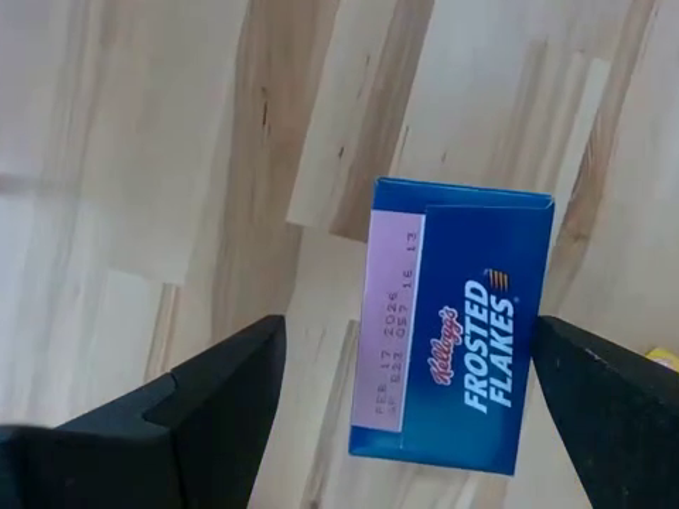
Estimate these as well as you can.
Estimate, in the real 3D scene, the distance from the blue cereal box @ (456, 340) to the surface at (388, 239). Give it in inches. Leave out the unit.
1
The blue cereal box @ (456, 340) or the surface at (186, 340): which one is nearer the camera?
blue cereal box @ (456, 340)
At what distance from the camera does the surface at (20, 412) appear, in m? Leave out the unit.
0.27
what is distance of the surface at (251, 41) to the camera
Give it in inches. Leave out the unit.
9
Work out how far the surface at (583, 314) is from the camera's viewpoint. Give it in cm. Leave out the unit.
22
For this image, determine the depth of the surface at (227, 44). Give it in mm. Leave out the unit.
229
